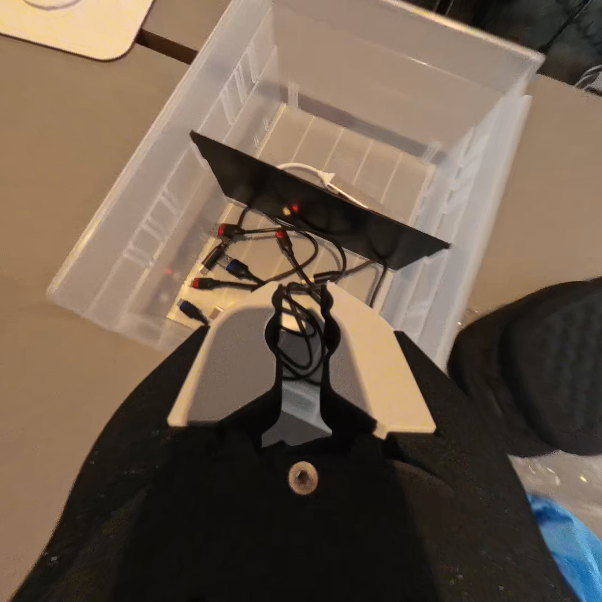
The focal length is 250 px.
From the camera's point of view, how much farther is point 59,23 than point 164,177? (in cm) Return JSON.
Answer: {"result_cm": 10.9}
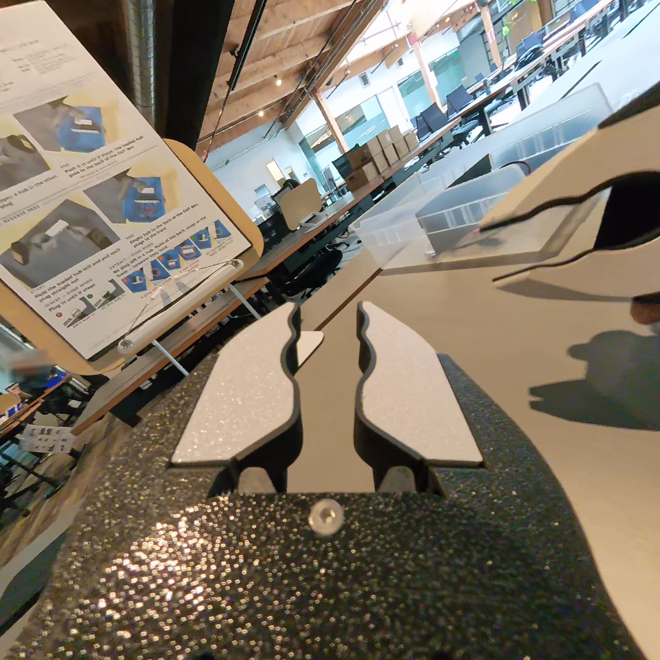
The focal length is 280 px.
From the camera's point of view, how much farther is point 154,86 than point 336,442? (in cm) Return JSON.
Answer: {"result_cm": 265.8}
